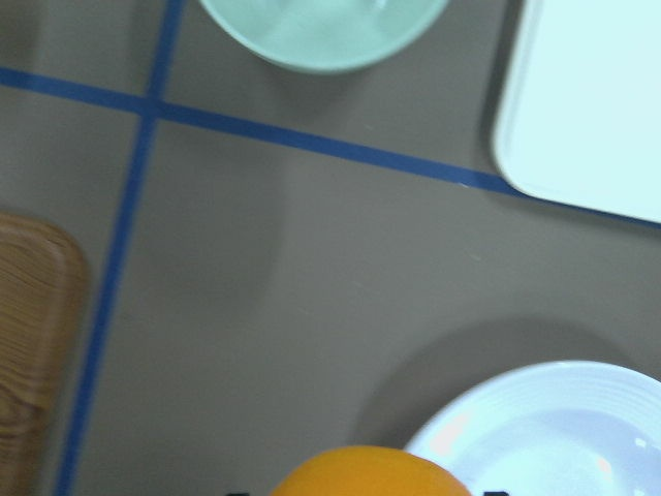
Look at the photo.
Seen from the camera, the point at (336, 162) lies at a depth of 28.7 cm.
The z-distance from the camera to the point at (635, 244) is 29.6 cm.
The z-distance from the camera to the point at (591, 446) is 28.7 cm.
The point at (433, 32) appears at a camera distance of 28.2 cm.
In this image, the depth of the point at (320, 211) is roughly 28.8 cm.
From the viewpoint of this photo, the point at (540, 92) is 28.5 cm away.
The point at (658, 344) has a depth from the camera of 29.9 cm.
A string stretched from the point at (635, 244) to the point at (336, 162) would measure 19.2 cm.
